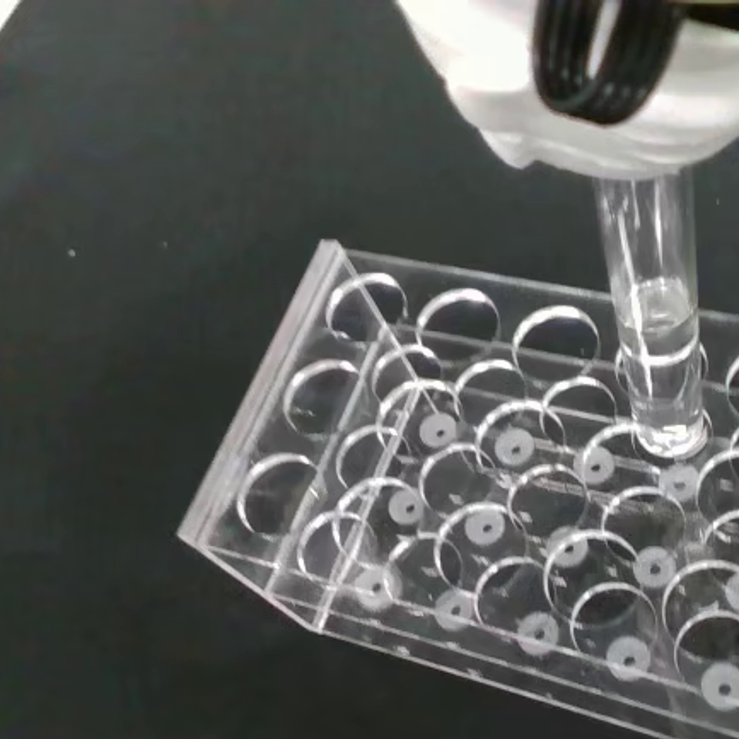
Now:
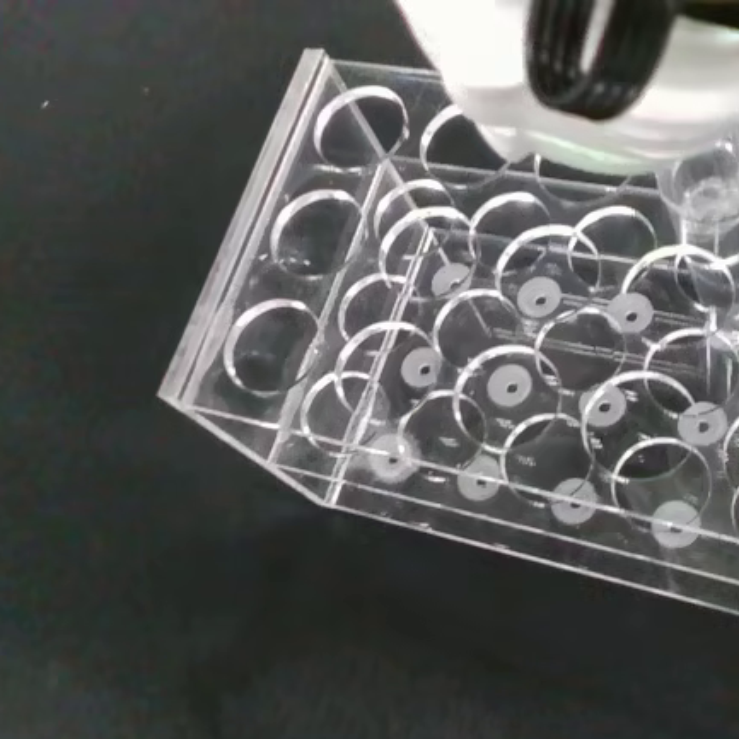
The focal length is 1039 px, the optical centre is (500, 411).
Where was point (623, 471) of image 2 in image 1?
[582, 610]
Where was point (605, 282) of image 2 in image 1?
[570, 438]
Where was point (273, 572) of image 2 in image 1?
[260, 692]
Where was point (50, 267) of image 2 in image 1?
[68, 400]
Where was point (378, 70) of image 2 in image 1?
[384, 262]
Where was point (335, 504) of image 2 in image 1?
[322, 629]
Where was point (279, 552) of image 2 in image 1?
[266, 673]
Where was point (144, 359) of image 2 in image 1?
[151, 489]
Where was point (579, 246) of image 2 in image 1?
[549, 407]
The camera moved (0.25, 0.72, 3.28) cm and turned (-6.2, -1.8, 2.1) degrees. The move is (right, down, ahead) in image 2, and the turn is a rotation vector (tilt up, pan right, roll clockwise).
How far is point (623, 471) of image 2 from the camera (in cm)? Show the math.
Match in image 1: (582, 610)
Lens distortion: small
Without the rotation = (582, 610) rotated by (6.2, 1.8, -2.1) degrees = (619, 492)
Parallax in y = 492 - 471 = 21 px
Pixels from centre = 492 - 411 = 81 px
Depth = (focal length * move down - pixels from centre * move ahead) / parallax = (1039 * 0.72 - 81 * 3.28) / 21 = (748.08 - 265.68) / 21 = 482.4 / 21 = 23.0 cm
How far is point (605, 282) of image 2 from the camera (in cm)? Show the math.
Match in image 1: (570, 438)
Lens distortion: small
Without the rotation = (570, 438) rotated by (6.2, 1.8, -2.1) degrees = (602, 322)
Parallax in y = 322 - 282 = 40 px
Pixels from centre = 322 - 411 = -89 px
Depth = (focal length * move down - pixels from centre * move ahead) / parallax = (1039 * 0.72 - (-89) * 3.28) / 40 = (748.08 - (-291.92)) / 40 = 1040 / 40 = 26.0 cm
